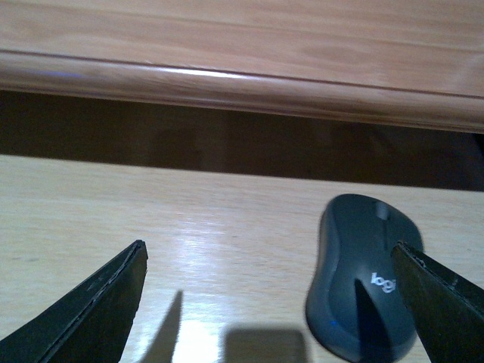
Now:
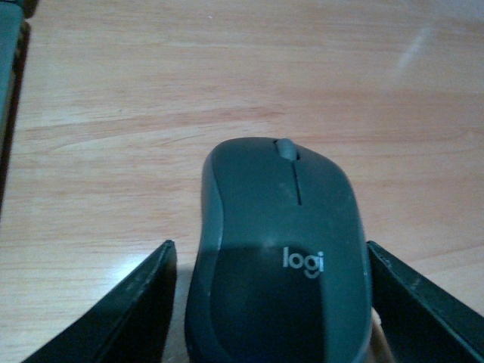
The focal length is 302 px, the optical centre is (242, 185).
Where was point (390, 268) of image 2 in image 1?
on the gripper
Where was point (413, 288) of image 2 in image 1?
on the gripper
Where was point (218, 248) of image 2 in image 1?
moved
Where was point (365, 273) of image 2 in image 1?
on the gripper
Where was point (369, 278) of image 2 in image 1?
on the gripper
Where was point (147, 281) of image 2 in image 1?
on the gripper
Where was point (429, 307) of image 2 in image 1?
on the gripper
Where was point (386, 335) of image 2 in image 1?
on the gripper
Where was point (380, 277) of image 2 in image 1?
on the gripper
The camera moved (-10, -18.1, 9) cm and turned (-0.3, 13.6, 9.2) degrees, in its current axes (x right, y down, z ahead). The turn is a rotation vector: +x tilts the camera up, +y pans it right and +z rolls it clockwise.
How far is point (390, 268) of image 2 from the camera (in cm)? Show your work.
In image 1: it moves with the camera, so can't triangulate
Depth ≈ 8.6 cm
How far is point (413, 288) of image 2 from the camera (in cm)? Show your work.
In image 1: it moves with the camera, so can't triangulate
Depth ≈ 7.6 cm
